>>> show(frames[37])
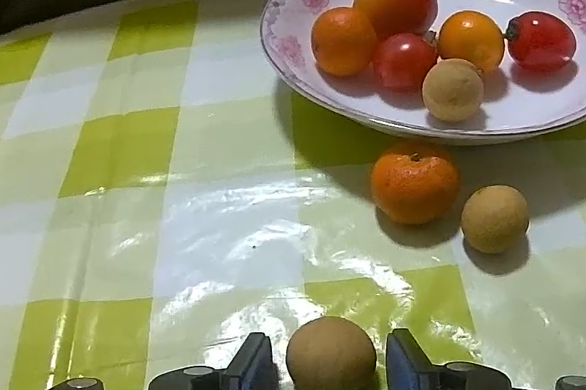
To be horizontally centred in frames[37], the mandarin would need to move left.
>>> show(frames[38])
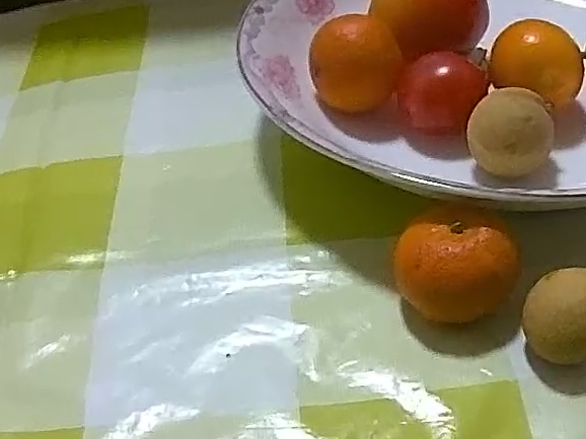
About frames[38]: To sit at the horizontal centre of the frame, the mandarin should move left.
